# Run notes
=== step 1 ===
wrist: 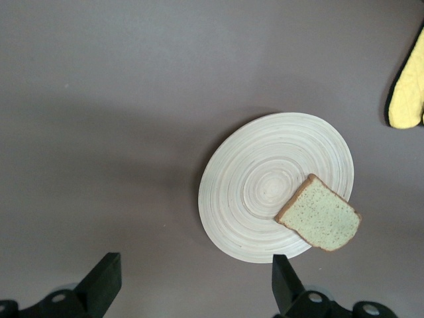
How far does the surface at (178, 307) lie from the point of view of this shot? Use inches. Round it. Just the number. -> 21
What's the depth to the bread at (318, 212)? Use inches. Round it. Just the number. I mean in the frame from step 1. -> 19
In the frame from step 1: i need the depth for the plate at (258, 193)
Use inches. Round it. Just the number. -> 19
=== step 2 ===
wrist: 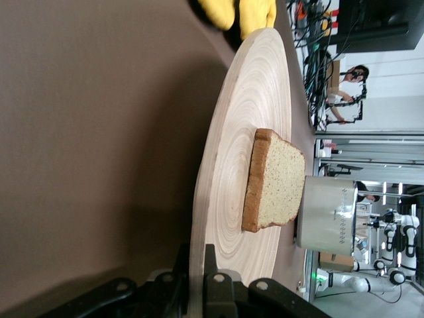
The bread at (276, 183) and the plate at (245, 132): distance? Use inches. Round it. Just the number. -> 4
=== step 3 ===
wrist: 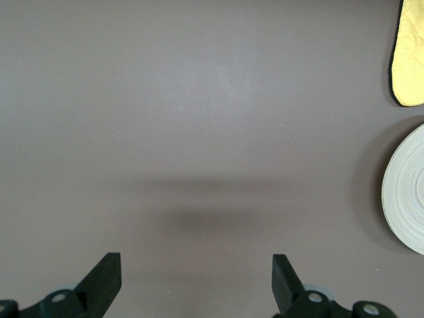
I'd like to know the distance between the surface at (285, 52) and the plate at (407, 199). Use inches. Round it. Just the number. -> 15
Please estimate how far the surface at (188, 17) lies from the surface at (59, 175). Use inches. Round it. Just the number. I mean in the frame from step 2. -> 6
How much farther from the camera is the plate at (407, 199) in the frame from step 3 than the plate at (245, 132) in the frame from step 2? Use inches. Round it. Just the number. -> 10
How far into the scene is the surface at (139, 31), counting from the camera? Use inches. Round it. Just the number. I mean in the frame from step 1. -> 14
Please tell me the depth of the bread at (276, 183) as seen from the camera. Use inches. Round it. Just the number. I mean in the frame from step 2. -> 12
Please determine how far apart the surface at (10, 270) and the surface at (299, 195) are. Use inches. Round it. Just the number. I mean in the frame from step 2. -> 14
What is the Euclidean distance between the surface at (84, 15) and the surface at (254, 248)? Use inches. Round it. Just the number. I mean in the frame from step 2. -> 11
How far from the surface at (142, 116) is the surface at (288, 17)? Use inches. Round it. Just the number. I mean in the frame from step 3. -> 13
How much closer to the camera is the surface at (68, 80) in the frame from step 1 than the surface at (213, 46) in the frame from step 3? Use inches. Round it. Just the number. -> 5
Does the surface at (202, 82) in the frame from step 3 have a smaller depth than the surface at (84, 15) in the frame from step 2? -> no
